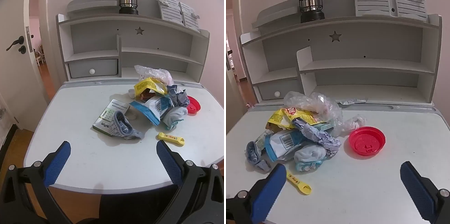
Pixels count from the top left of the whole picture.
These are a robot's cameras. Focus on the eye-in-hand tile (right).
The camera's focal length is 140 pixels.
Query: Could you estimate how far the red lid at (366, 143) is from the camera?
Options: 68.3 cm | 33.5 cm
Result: 33.5 cm
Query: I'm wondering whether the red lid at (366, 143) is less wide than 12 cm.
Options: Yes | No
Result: Yes
